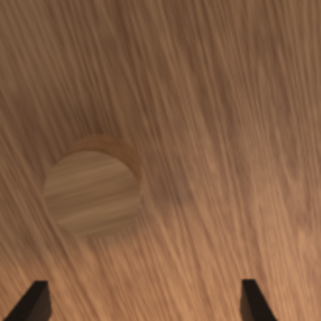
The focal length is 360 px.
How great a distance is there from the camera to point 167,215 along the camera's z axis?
0.640 ft

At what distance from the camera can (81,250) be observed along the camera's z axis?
203mm

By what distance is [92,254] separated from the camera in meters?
0.203

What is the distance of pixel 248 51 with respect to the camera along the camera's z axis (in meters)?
0.168

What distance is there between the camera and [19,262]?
0.674 ft

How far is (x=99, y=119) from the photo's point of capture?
0.180m
